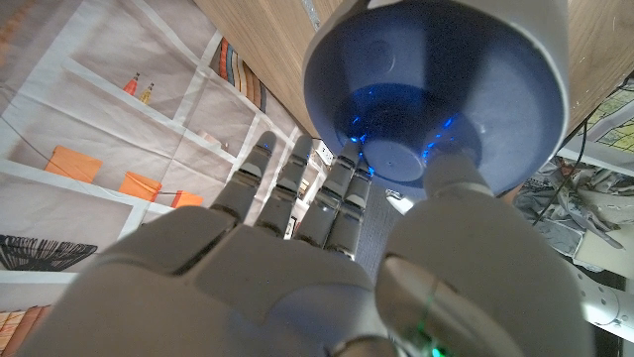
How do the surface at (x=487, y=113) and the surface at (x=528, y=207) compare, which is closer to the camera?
surface at (x=487, y=113)
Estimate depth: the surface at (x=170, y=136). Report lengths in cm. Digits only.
47.1
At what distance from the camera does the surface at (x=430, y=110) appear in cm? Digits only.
11.4
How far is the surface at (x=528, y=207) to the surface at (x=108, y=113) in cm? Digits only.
217.7
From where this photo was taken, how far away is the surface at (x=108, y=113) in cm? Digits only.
38.7
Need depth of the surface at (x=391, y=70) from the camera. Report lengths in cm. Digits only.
11.0
